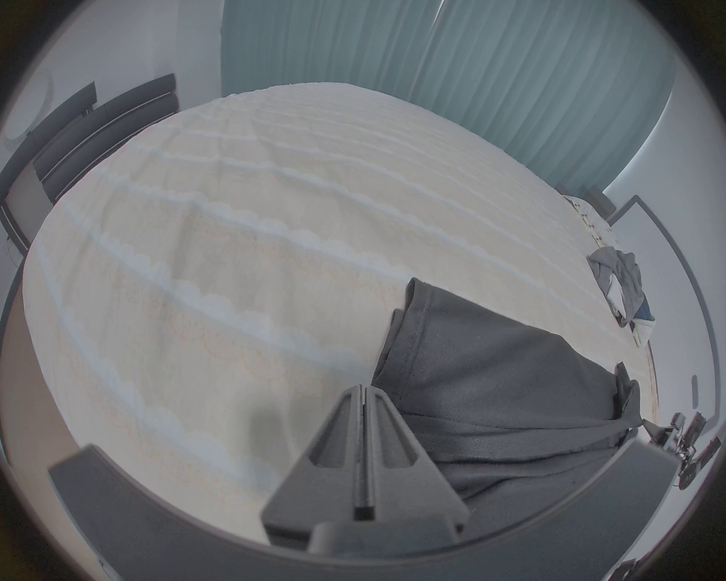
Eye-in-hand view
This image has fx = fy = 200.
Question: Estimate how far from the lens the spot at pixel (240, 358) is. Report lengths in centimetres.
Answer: 9.8

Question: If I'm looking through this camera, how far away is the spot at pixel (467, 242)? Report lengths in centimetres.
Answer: 20.3

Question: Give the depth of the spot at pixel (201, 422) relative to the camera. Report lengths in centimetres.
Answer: 7.5

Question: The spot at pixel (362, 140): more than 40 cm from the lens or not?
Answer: nope

